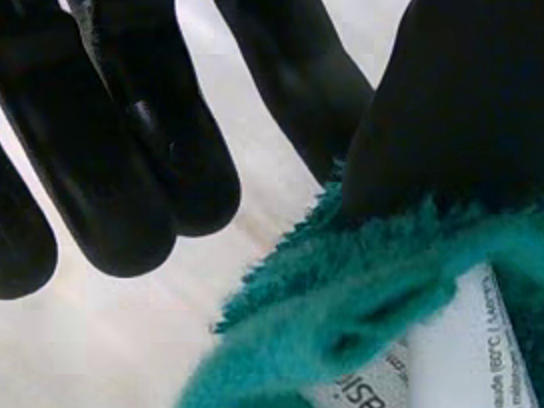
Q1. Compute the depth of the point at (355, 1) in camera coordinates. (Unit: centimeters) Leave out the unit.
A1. 75.1

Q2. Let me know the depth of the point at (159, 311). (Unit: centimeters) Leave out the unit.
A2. 56.2

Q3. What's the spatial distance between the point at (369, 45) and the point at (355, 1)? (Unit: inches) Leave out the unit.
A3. 2.1

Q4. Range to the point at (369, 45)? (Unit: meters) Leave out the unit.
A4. 0.722

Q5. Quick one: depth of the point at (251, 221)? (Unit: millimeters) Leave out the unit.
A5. 605

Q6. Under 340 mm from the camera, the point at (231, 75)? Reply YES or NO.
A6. NO

